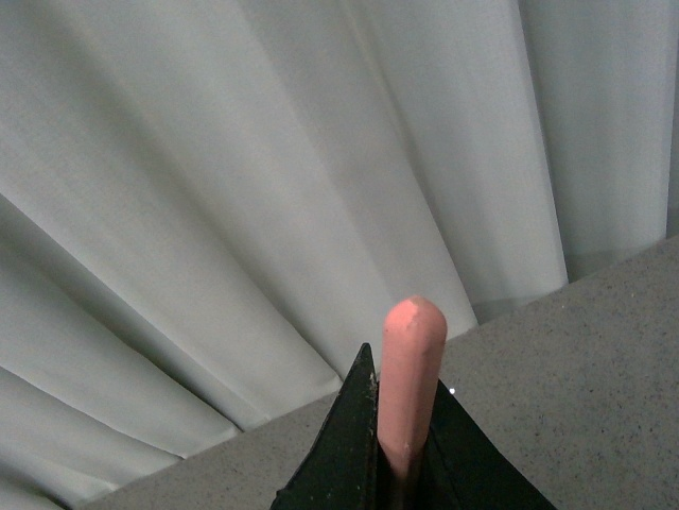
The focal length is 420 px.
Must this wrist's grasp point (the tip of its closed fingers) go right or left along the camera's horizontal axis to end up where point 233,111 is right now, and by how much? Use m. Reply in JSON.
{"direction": "left", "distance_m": 0.080}

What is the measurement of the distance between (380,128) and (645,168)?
10.63 inches

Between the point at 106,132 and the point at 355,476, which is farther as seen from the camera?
the point at 106,132

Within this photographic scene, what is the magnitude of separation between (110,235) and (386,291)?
236mm

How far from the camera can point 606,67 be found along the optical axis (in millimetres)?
347

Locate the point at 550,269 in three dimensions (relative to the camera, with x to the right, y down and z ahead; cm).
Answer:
(22.0, 1.0, 44.0)

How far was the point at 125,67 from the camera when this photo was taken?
27.3cm

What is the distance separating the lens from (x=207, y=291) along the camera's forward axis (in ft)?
1.17

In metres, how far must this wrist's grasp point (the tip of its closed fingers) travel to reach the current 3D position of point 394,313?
0.04

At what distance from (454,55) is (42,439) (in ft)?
1.75

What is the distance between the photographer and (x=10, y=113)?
246mm

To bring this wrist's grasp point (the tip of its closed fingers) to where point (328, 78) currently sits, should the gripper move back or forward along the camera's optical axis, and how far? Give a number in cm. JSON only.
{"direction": "forward", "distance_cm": 17.7}

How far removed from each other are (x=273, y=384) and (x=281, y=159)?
0.25 meters

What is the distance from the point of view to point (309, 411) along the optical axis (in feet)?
1.59

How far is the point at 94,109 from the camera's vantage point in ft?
0.89

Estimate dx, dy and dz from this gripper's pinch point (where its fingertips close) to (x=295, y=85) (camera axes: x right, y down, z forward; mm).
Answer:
(-36, -135, 171)

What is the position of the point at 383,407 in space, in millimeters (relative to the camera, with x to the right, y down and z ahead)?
(7, 25, 71)

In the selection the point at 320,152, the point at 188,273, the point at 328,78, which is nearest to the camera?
the point at 328,78

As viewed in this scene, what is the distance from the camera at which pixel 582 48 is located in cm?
34.3

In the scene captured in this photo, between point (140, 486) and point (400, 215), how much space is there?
46.1cm

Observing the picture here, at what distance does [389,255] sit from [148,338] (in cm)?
25.4

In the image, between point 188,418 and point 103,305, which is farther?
point 188,418

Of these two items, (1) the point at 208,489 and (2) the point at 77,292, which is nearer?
(2) the point at 77,292

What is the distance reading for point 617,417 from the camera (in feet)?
1.14

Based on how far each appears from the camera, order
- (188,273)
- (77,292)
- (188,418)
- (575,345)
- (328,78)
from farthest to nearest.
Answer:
(188,418)
(575,345)
(77,292)
(188,273)
(328,78)

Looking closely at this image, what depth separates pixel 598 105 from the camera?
1.221ft

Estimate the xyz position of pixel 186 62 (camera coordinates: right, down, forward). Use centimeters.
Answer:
(-9.9, -12.7, 26.9)
